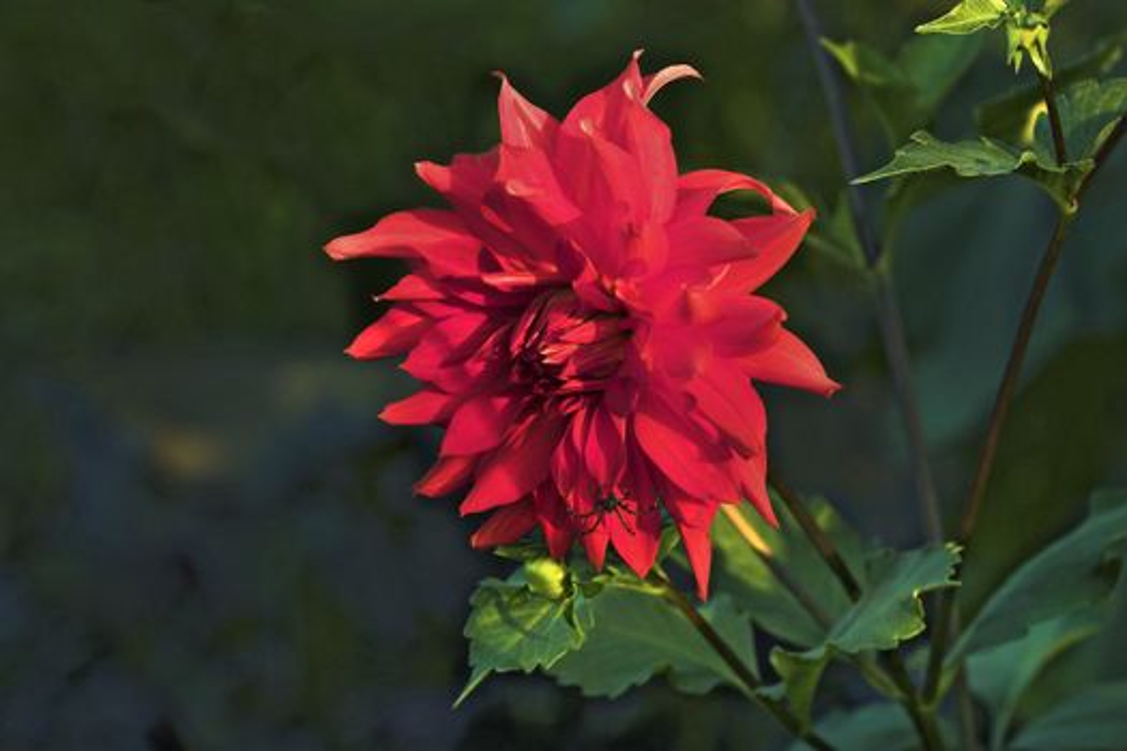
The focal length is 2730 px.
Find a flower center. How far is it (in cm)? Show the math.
Position in the image: (567, 346)
Edges: (509, 346), (625, 344)
Span in pixels = sqrt((625 - 509)^2 + (346 - 344)^2) = 116 px
True span: about 3.2 cm
Depth = focal length * true span / span in pixels = 2730 * 3.2 / 116 = 75.3 cm
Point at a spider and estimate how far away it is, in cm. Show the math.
Position in the image: (615, 507)
Edges: (572, 518), (655, 507)
Span in pixels = sqrt((655 - 572)^2 + (518 - 507)^2) = 84 px
True span: about 2.4 cm
Depth = focal length * true span / span in pixels = 2730 * 2.4 / 84 = 78.0 cm
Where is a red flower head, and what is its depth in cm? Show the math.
Position in the image: (589, 329)
Edges: (503, 80), (700, 591)
Span in pixels = sqrt((700 - 503)^2 + (591 - 80)^2) = 548 px
True span: about 15.1 cm
Depth = focal length * true span / span in pixels = 2730 * 15.1 / 548 = 75.2 cm
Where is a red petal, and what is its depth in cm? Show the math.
Position in the image: (415, 241)
Edges: (329, 243), (479, 243)
Span in pixels = 479 - 329 = 150 px
True span: about 4.2 cm
Depth = focal length * true span / span in pixels = 2730 * 4.2 / 150 = 76.4 cm
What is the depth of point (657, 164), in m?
0.746
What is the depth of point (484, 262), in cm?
76.8
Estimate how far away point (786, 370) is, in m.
0.750
